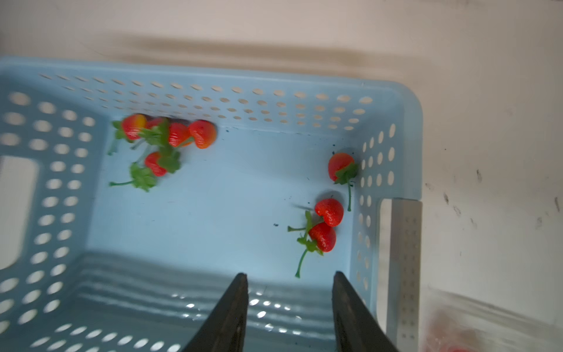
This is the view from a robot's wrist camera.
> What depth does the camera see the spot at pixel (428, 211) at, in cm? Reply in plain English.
The spot at pixel (428, 211) appears at a camera distance of 19.5 cm.
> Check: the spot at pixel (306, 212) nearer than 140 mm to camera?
No.
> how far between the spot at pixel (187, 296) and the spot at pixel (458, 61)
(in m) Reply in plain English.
The vector from the spot at pixel (187, 296) to the spot at pixel (458, 61) has a length of 0.370 m.
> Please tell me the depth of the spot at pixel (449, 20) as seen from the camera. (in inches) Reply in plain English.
The estimated depth of the spot at pixel (449, 20) from the camera is 8.7 in.
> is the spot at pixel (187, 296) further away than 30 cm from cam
No.
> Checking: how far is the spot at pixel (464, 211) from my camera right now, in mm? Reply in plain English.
The depth of the spot at pixel (464, 211) is 194 mm.
